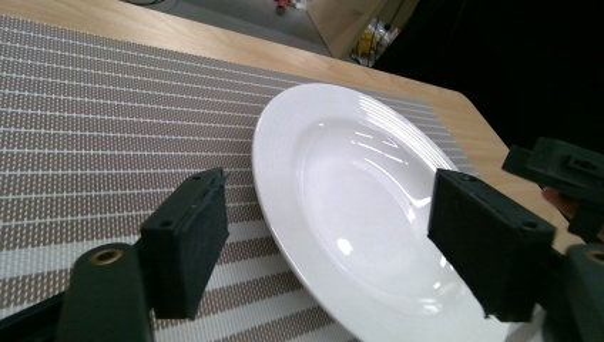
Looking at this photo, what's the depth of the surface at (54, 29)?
0.196 m.
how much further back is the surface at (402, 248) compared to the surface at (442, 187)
0.139 m.
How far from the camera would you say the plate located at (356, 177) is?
0.250 m.
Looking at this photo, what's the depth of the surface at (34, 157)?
0.147 m.
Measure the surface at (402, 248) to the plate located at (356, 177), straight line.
0.064 m.
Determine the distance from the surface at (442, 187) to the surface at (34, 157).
0.179 m.
